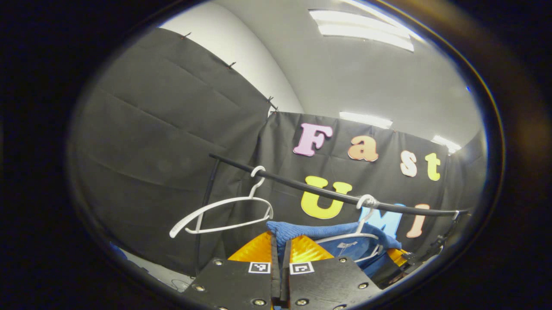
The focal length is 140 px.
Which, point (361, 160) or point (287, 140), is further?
point (287, 140)

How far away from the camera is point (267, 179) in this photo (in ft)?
3.385

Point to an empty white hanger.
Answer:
(224, 210)

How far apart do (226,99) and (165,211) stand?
1051 mm

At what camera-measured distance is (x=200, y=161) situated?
838 millimetres

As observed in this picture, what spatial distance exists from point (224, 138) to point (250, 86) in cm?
65.0

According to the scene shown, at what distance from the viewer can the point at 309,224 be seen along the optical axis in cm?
81.7

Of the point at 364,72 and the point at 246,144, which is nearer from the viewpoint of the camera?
the point at 246,144

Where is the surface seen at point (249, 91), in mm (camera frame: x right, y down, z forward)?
(-251, -711, 1148)

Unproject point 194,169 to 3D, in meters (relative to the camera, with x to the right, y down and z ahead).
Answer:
(-0.551, 0.096, 0.804)

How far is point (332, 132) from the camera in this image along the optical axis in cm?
106.4

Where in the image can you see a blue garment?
(327, 234)

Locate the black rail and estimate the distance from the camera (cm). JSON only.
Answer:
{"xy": [327, 194], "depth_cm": 26.9}

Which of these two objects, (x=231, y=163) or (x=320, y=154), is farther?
(x=320, y=154)

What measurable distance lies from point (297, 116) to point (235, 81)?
0.692 m

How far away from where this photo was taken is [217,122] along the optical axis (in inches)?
36.67

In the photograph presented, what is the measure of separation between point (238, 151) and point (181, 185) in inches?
21.32

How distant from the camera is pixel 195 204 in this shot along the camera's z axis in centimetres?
79.9

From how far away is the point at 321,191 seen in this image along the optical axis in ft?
0.910

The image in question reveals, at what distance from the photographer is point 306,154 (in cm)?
104.6
